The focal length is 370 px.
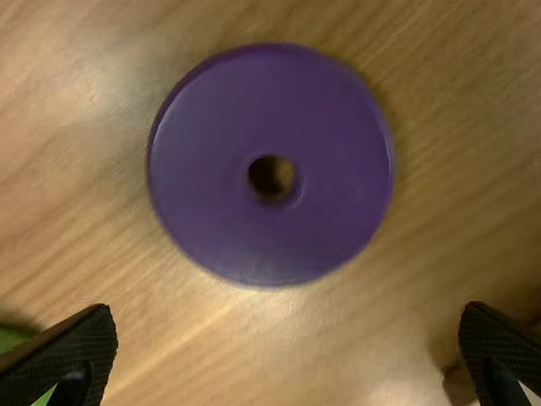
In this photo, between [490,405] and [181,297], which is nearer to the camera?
[490,405]

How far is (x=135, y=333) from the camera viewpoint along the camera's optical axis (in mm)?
149

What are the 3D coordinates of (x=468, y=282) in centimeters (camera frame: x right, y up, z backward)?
(7.7, -3.1, -13.8)

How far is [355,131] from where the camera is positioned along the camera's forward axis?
10.2cm

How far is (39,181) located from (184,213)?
59 mm

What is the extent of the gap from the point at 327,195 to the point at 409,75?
0.05m

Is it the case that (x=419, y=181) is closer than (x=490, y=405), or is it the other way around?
(x=490, y=405)

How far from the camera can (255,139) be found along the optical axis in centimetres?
10.4

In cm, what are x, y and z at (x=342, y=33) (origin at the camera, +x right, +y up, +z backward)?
(2.2, 5.3, -11.2)

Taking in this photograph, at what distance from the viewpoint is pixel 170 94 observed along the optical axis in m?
0.10

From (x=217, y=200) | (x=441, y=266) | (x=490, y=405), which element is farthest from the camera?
(x=441, y=266)

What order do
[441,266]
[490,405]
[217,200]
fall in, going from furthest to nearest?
[441,266]
[217,200]
[490,405]

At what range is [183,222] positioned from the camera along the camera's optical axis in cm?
11.3

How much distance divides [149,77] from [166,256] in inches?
2.50

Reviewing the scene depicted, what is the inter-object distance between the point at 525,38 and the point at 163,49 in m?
0.12

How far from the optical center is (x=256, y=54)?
0.10 metres

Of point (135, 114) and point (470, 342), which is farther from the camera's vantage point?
point (135, 114)

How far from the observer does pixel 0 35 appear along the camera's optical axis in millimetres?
115

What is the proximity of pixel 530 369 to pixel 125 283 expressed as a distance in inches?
5.07

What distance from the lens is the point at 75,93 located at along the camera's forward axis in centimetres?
12.0

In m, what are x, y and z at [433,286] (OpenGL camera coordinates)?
(0.063, -0.032, -0.139)

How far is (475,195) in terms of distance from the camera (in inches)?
5.02

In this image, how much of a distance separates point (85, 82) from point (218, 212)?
0.201ft
